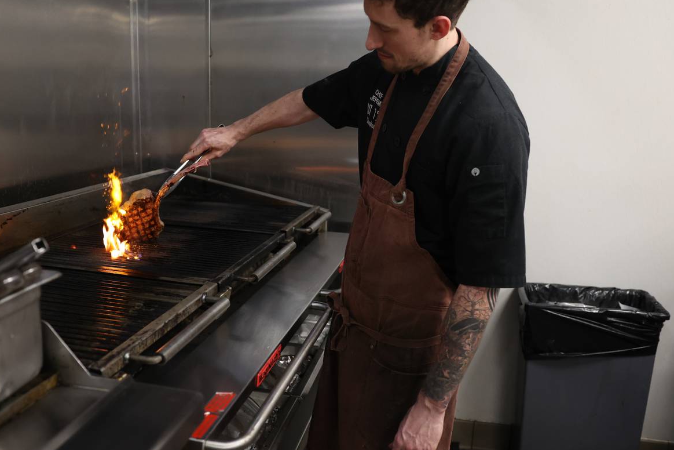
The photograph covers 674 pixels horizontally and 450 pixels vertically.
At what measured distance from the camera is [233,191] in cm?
227

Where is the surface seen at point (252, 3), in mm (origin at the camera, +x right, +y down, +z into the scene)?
(-311, -812, 2257)

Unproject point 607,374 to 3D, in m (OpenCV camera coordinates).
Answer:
(0.91, 0.50, 2.06)

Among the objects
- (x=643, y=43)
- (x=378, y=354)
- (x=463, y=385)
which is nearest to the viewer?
(x=378, y=354)

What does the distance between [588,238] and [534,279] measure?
24 centimetres

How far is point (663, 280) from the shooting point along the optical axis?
7.14ft

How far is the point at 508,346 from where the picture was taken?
7.69ft

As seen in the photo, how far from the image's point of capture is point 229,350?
1224 millimetres

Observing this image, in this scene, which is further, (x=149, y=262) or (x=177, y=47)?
(x=177, y=47)

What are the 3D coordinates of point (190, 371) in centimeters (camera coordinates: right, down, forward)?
(-26, 26, 113)

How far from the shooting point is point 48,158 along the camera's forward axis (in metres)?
1.91

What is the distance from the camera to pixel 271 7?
2.25m

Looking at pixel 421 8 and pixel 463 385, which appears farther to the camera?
pixel 463 385

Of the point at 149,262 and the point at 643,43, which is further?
the point at 643,43

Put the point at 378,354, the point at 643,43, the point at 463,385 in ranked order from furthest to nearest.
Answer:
the point at 463,385
the point at 643,43
the point at 378,354

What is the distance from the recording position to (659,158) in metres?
2.09

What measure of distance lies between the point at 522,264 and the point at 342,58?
1334mm

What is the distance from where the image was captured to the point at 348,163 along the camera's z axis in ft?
7.64

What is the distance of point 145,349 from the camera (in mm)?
1105

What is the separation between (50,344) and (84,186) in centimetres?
127

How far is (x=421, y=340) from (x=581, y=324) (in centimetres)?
93

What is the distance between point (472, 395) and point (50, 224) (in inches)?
64.5

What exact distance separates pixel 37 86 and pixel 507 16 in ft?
4.93
